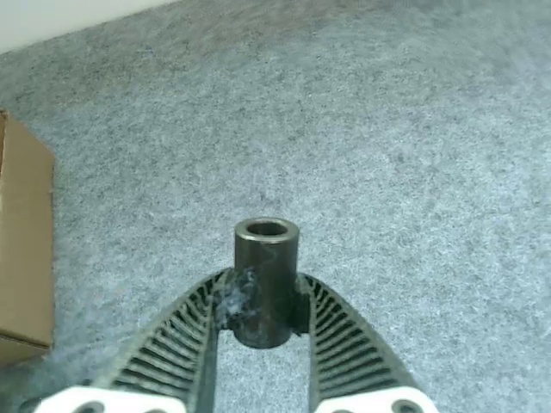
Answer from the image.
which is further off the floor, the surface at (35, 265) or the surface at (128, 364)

the surface at (128, 364)

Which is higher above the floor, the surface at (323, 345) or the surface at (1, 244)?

the surface at (323, 345)

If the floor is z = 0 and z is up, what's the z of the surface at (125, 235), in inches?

0.0 in

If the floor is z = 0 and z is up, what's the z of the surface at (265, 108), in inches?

0.0 in

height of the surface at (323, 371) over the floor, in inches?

5.1 in

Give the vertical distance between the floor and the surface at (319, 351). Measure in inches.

4.9 in

